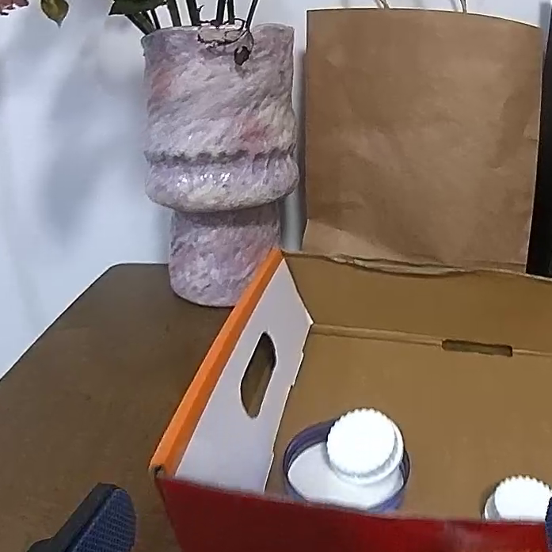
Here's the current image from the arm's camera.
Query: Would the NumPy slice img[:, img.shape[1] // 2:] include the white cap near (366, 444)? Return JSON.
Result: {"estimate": "yes"}
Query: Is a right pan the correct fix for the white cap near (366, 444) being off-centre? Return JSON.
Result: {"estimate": "yes"}
